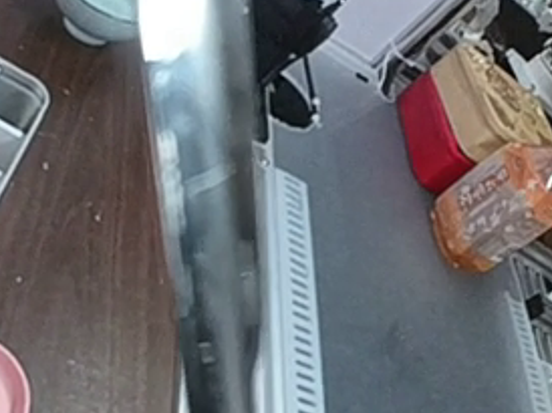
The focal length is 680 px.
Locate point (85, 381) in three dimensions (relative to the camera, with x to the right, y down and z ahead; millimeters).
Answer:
(-117, 107, 397)

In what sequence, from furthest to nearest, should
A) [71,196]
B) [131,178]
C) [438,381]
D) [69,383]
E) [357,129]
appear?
[357,129] > [438,381] > [131,178] > [71,196] > [69,383]

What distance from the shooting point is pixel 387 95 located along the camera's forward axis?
3.046ft

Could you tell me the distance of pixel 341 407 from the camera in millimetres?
520

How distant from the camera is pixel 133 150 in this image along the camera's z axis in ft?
1.799

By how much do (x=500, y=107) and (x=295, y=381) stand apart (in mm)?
486

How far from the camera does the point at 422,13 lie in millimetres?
902

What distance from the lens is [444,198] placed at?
780 mm

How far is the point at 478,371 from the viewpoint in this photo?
67.9 cm

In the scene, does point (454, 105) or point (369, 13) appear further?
point (369, 13)

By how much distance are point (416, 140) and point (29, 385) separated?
2.008 feet

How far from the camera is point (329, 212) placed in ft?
2.178

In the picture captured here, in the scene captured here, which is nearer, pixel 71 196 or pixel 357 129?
pixel 71 196

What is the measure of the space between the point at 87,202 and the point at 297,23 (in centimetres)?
26.3

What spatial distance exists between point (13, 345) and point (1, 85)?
0.178 metres

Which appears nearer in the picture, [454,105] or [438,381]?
[438,381]

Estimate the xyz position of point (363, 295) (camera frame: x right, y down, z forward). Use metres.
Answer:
(0.082, 0.081, 0.623)

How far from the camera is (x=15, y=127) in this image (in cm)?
41.0

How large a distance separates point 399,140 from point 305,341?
40.8 centimetres

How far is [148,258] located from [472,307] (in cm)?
41.4

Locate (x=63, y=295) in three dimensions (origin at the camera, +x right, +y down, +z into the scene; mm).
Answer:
(-138, 56, 424)

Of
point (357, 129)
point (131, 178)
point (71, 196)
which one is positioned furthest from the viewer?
point (357, 129)

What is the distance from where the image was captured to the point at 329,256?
0.623 metres
